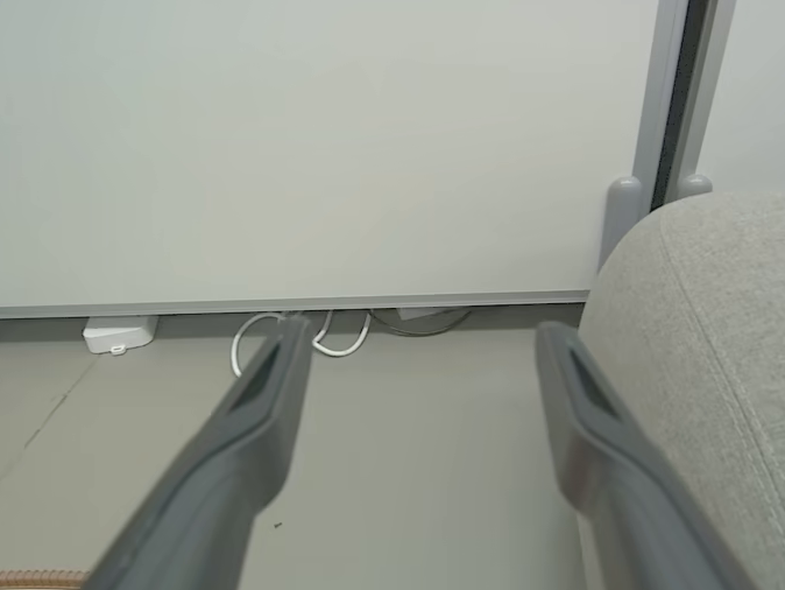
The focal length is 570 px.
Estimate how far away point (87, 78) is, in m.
0.619
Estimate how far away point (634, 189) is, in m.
0.675
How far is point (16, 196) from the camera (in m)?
0.708
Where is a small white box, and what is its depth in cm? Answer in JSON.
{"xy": [115, 334], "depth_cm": 83.8}
